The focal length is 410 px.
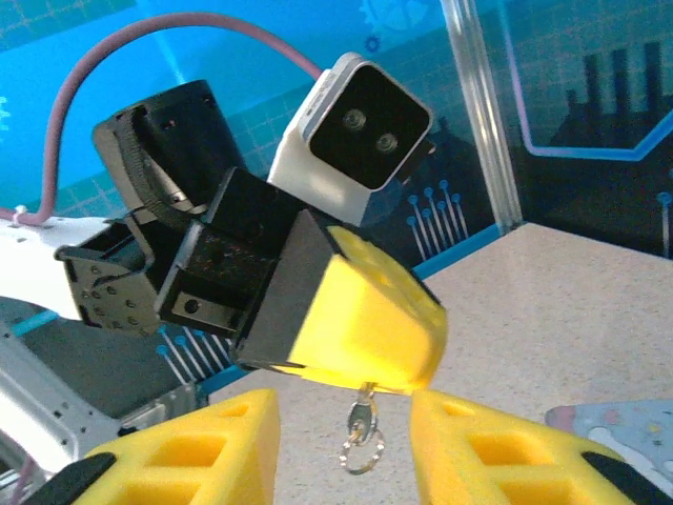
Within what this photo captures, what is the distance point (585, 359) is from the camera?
492 mm

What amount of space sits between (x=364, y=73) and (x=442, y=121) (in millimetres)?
710

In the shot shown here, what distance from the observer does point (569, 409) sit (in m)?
0.358

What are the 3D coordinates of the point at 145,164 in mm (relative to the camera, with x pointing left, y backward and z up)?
(98, -209, 47)

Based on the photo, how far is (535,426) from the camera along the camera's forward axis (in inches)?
2.80

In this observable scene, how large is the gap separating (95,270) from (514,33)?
2.416 feet

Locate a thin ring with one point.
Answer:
(360,455)

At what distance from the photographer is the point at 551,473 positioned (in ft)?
0.190

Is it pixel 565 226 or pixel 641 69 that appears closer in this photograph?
pixel 641 69

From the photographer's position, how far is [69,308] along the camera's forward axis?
0.273 meters

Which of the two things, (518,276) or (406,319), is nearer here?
(406,319)

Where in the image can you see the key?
[363, 412]

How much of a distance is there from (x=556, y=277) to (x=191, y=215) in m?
0.609

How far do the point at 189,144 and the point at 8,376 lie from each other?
0.316 m

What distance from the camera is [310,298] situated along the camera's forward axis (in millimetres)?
123

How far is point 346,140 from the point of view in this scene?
174 millimetres

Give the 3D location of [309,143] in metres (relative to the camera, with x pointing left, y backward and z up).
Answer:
(0.012, -0.173, 0.047)

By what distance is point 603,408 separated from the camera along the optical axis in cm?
34.7

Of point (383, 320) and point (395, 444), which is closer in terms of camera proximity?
point (383, 320)
